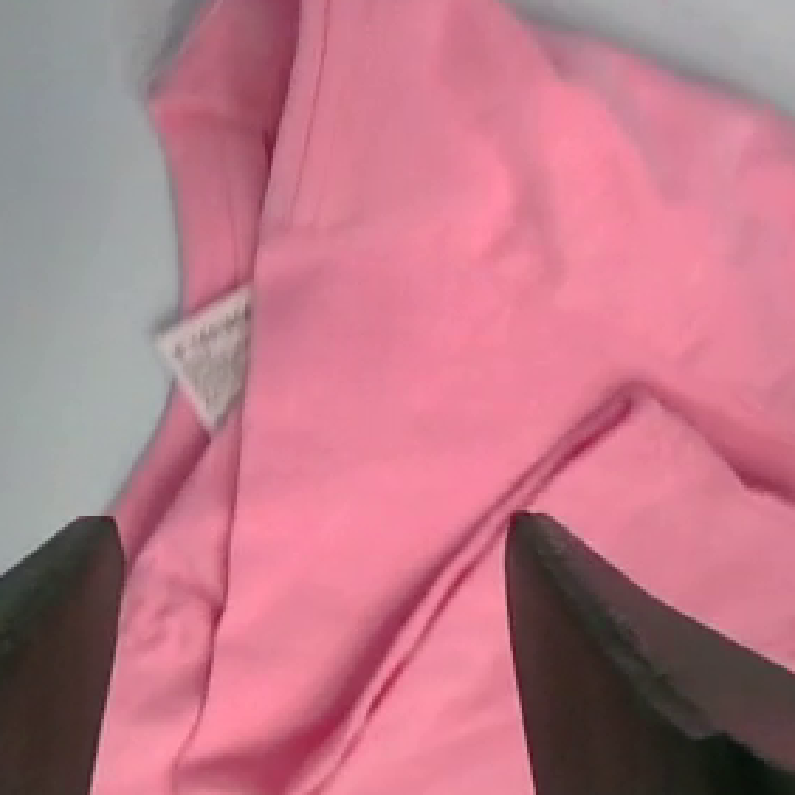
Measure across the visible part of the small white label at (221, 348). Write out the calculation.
True size: about 2.2 cm
Opposite edges: (198, 310), (243, 385)
Size in the image = sqrt((243 - 198)^2 + (385 - 310)^2) = 87 px
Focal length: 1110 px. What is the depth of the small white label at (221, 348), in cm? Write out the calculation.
Distance = focal length * true size / size in the image = 1110 * 2.2 / 87 = 28.1 cm
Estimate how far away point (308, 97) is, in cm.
22.9
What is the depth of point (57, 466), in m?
0.285
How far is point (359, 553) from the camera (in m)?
0.290
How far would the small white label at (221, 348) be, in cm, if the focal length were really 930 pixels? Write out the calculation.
Distance = focal length * true size / size in the image = 930 * 2.2 / 87 = 23.5 cm
